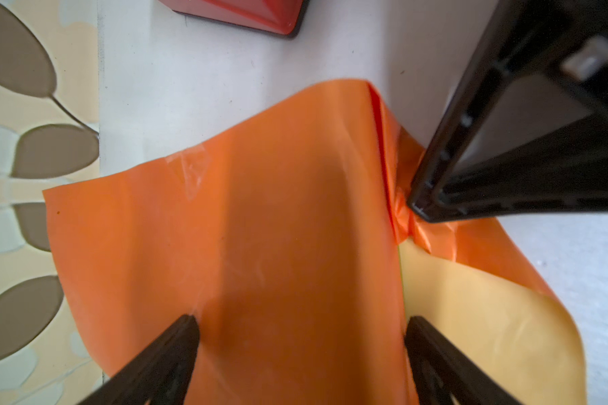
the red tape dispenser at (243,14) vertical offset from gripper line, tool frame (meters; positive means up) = +0.124
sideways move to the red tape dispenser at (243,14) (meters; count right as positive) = -0.037
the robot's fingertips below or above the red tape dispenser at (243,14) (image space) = below
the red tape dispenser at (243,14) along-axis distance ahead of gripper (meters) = 0.121
